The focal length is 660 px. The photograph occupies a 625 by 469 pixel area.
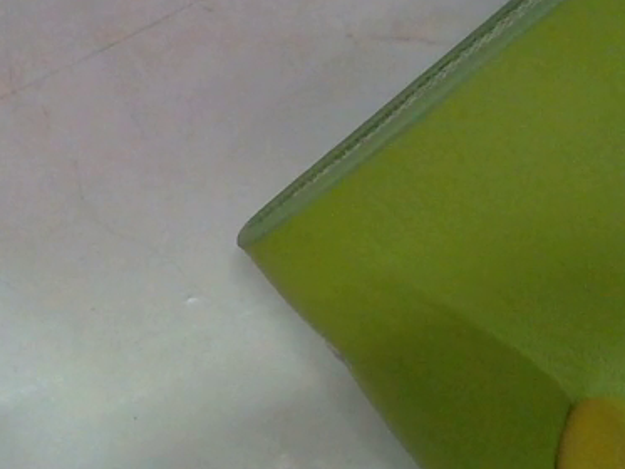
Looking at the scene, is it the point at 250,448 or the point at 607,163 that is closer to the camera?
the point at 607,163

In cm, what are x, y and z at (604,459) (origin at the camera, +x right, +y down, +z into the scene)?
(3.7, 2.9, 9.2)

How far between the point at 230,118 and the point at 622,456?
69 mm

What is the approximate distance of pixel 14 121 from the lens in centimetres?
10.0

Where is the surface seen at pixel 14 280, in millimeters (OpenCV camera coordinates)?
(-50, 8, 105)

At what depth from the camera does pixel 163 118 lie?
0.101 metres

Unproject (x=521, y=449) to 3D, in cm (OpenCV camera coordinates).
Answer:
(2.9, 3.0, 9.8)

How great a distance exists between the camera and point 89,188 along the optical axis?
10.3 cm

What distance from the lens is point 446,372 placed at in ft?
0.311

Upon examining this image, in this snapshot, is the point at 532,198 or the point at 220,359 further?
the point at 220,359

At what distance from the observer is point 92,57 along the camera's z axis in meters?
0.099

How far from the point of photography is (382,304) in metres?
0.092

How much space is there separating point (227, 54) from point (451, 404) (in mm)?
60

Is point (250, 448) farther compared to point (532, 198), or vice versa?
point (250, 448)

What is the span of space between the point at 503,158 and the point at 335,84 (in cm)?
2.8

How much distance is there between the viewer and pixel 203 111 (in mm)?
101

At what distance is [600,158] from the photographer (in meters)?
0.088

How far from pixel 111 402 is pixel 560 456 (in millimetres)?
70

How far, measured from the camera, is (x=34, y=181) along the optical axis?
10.2cm

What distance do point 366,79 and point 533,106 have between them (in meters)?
0.026
